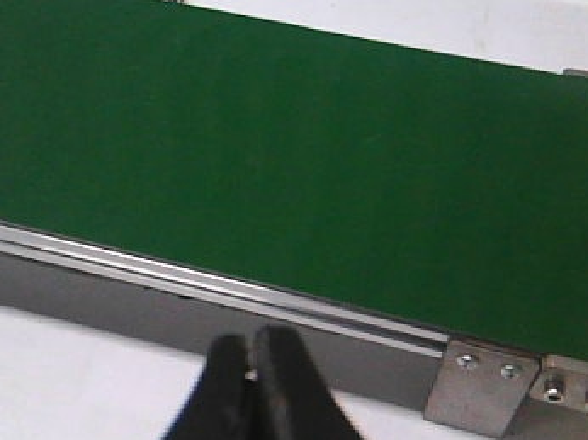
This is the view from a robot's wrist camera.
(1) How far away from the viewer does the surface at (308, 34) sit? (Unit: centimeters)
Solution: Estimated at 40.0 centimeters.
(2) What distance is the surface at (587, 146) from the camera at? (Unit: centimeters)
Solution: Depth: 36.7 centimeters.
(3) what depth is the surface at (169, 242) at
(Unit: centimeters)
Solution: The depth is 32.9 centimeters.
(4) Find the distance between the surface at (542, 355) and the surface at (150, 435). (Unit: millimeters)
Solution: Looks like 162 millimeters.
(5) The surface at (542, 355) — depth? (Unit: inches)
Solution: 12.1 inches from the camera.
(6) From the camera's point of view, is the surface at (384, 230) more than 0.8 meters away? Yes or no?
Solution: no
